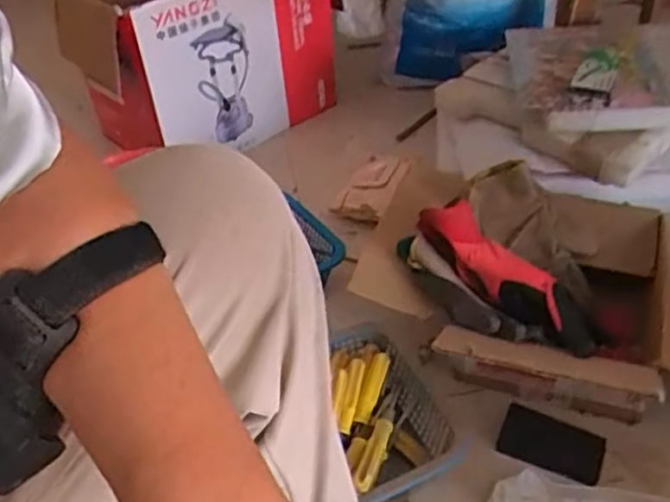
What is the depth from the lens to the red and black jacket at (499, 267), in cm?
77.1
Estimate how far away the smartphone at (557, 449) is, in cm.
76.5
